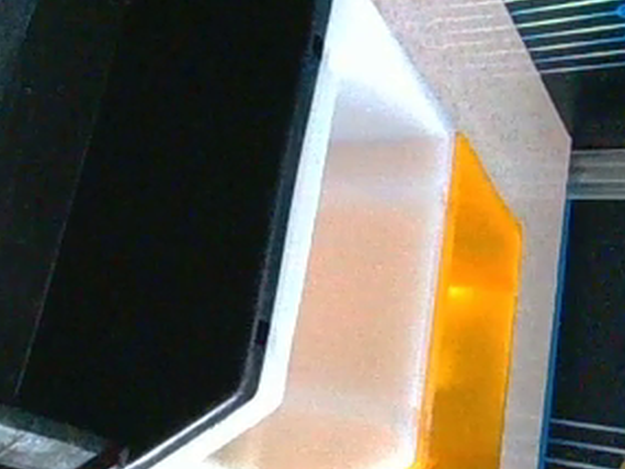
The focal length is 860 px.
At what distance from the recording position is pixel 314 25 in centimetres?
25.7

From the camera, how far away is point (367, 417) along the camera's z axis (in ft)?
1.076

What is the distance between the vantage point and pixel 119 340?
24.0 cm

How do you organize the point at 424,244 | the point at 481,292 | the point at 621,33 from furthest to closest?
the point at 621,33, the point at 481,292, the point at 424,244

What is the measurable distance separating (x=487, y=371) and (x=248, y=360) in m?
0.246

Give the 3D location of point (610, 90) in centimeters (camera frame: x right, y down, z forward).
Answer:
(26.6, -13.1, 81.7)

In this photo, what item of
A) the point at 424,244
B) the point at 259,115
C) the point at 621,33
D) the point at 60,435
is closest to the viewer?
the point at 60,435

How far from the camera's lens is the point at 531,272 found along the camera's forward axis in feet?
2.583

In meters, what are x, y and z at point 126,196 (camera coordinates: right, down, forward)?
(-0.058, -0.012, 0.261)

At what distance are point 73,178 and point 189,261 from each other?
0.191 ft

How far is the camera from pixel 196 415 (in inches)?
8.61

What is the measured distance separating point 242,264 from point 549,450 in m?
0.695

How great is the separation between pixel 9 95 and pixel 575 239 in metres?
0.768

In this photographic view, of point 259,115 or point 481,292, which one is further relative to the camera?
point 481,292

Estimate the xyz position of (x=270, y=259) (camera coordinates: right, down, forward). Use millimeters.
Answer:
(-12, 7, 232)

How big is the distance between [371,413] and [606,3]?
0.492 meters

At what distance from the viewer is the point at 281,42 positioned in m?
0.259

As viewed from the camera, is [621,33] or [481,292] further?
[621,33]

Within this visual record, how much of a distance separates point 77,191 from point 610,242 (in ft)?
2.428

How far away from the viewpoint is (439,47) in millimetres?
589

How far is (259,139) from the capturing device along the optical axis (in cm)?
24.8

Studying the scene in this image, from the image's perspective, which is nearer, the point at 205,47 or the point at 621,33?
the point at 205,47

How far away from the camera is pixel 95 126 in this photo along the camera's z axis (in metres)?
0.278
